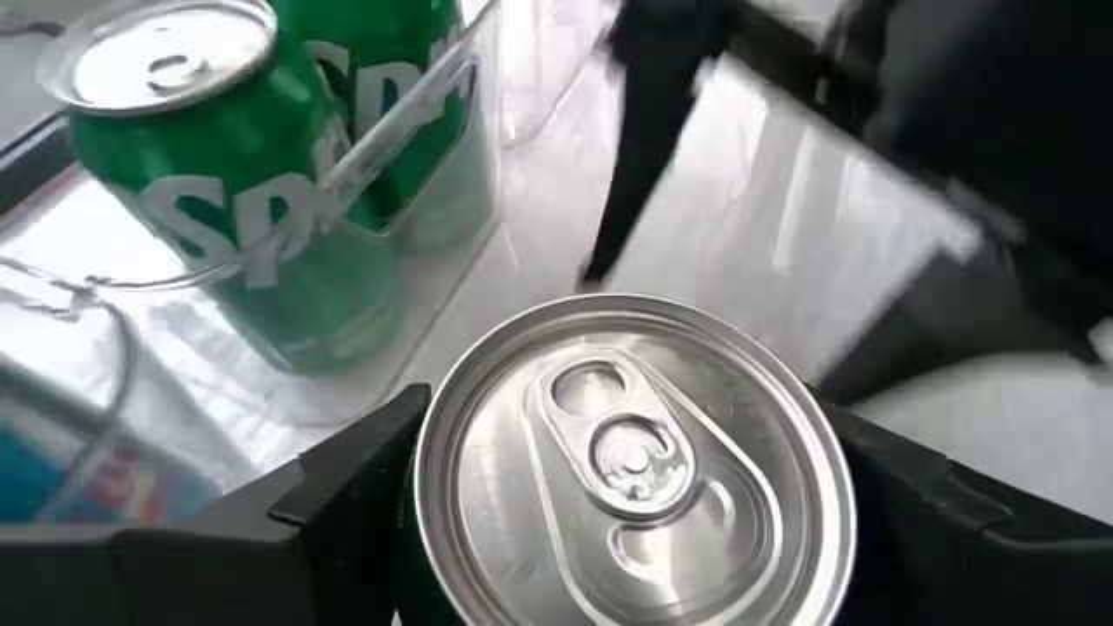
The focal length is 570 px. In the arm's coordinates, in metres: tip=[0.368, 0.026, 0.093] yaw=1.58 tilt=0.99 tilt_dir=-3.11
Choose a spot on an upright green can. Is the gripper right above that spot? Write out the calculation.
Upright green can: at (635, 461)
Where the gripper would land: (612, 415)
Error right in the picture: about 0.002 m
Error up in the picture: about -0.020 m
Picture right, in the arm's axes = (cos(yaw), sin(yaw)) = (cos(1.58), sin(1.58)) = (-0.009, 1.000)
Picture up, in the arm's axes = (-sin(yaw), cos(yaw)) = (-1.000, -0.009)
Move = error right * picture right + error up * picture up = 0.002 * (-0.009, 1.000) + (-0.020) * (-1.000, -0.009) = (0.020, 0.002) m
Target = tip + move = (0.368, 0.026) + (0.020, 0.002) = (0.388, 0.028) m
Distance to move = sqrt(0.020^2 + 0.002^2) = 0.02010 m
Lined up (within 0.02 m)? 0.02010 >= 0.02, so no
